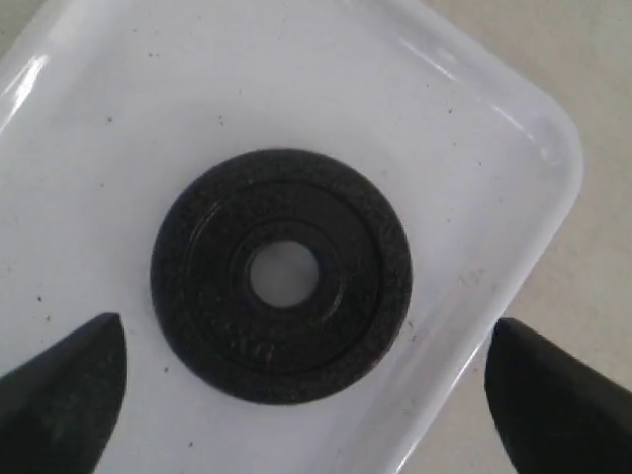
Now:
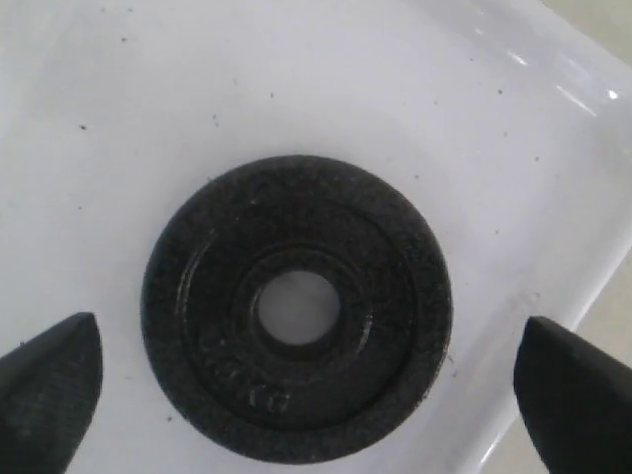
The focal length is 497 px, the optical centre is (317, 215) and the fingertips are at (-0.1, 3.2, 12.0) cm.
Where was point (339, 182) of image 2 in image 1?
[321, 169]
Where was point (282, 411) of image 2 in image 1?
[268, 358]
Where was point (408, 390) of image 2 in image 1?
[373, 342]
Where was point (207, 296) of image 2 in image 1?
[208, 259]
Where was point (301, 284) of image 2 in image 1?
[285, 256]
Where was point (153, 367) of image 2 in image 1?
[158, 317]
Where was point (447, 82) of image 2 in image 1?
[406, 98]
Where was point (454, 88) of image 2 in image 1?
[412, 103]
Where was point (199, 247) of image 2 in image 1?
[205, 216]
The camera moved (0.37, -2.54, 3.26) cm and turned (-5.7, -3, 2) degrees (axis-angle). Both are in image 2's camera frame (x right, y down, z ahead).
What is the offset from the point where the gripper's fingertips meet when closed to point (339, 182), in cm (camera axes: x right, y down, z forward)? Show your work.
Match in image 1: (321, 169)
Lens distortion: small
Corrected for the turn = (321, 169) rotated by (5.7, 3, -2) degrees = (345, 118)
Shift in y = 118 - 182 = -64 px
Pixels from centre = 118 - 215 = -97 px
Depth = (focal length × move down - pixels from centre × move ahead) / shift = (497 × (-2.54) - (-97) × 3.26) / (-64) = (-1262.38 - (-316.22)) / (-64) = -946.16 / (-64) = 14.8 cm
Right of the camera = (x - centre x) × depth / focal length = (339 - 317) × 14.8 / 497 = 0.7 cm
Down from the camera = (y - centre y) × depth / focal length = (182 - 215) × 14.8 / 497 = -1.0 cm
Offset = (right, down, depth) - fingertips = (0.7, -1.0, 14.8) - (-0.1, 3.2, 12.0) = (0.8, -4.2, 2.8) cm
Between the fingers? no
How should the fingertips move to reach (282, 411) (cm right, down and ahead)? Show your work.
Match in image 1: (268, 358)
Lens distortion: small
Corrected for the turn = (268, 358) rotated by (5.7, 3, -2) degrees = (299, 307)
Shift in y = 307 - 411 = -104 px
Pixels from centre = 307 - 215 = 92 px
Depth = (focal length × move down - pixels from centre × move ahead) / shift = (497 × (-2.54) - 92 × 3.26) / (-104) = (-1262.38 - 299.92) / (-104) = -1562.3 / (-104) = 15.0 cm
Right of the camera = (x - centre x) × depth / focal length = (282 - 317) × 15.0 / 497 = -1.1 cm
Down from the camera = (y - centre y) × depth / focal length = (411 - 215) × 15.0 / 497 = 5.9 cm
Offset = (right, down, depth) - fingertips = (-1.1, 5.9, 15.0) - (-0.1, 3.2, 12.0) = (-1.0, 2.7, 3.0) cm
Between the fingers? no
